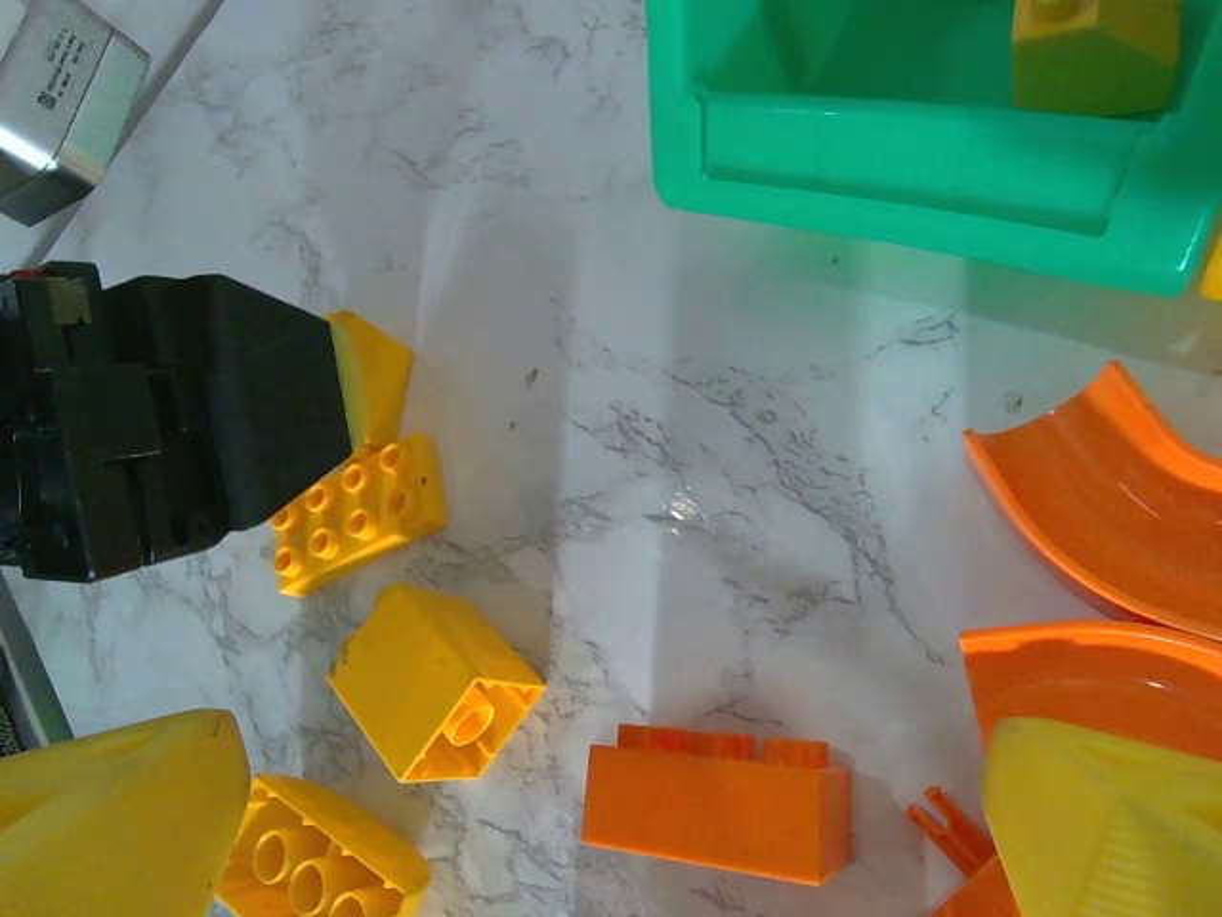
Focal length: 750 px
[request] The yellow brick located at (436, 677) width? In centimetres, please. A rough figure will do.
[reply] 5
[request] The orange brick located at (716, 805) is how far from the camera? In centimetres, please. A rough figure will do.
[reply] 14
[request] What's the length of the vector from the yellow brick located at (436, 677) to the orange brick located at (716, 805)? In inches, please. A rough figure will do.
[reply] 3
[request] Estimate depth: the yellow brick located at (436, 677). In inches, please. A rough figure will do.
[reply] 7
